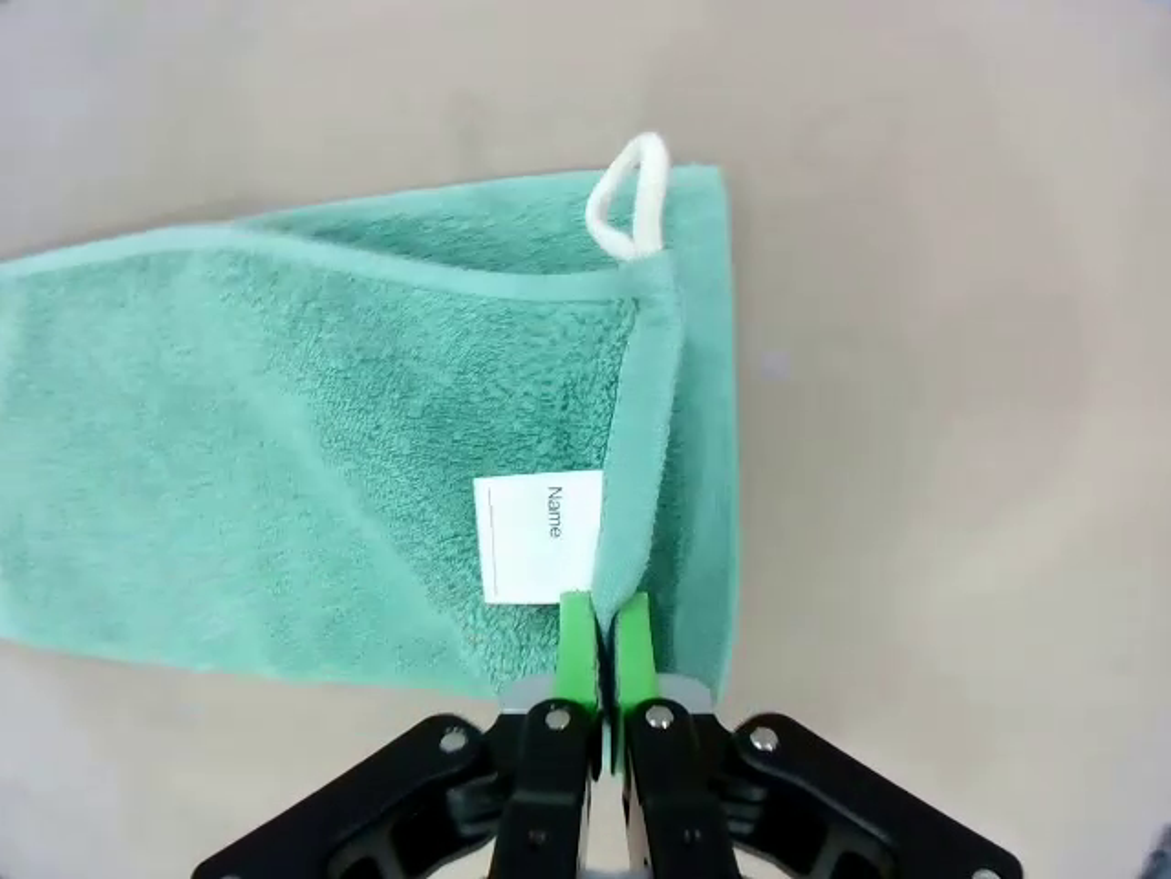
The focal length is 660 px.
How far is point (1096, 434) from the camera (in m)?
0.215
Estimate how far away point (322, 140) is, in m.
0.194
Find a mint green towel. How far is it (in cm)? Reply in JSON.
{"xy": [310, 422], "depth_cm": 20.7}
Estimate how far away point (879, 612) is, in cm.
23.2
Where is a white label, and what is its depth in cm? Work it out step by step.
Pixel: (537, 533)
Endpoints: (537, 475), (545, 605)
Size in pixels = √((545 - 537)² + (605 - 475)²) = 130 px
Physical size ≈ 2.9 cm
Depth = focal length · physical size / size in pixels = 660 · 2.9 / 130 = 14.7 cm
